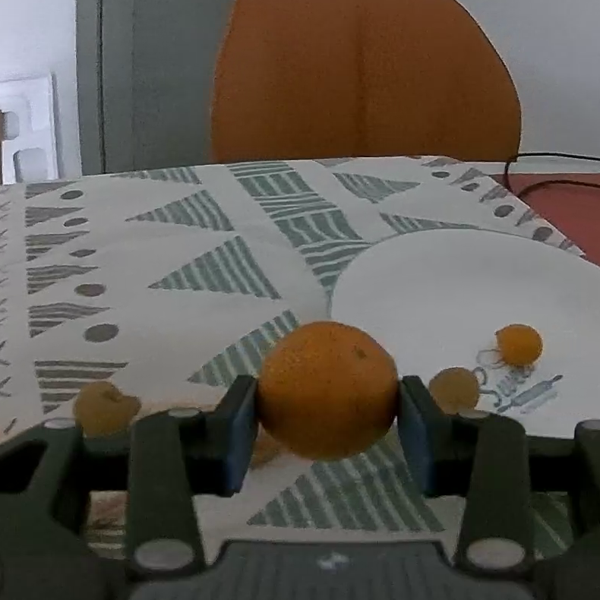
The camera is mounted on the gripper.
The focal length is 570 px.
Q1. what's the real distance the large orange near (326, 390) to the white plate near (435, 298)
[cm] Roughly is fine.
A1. 21 cm

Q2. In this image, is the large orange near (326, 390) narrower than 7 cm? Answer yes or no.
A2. yes

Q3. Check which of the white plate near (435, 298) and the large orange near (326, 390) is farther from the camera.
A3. the white plate

